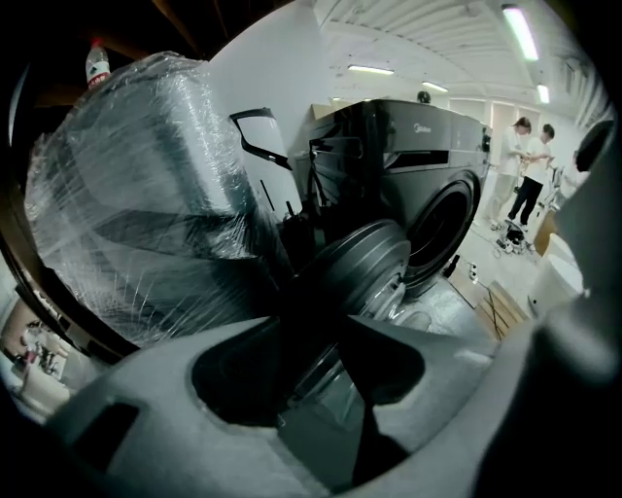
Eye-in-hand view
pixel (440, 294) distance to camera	68 cm
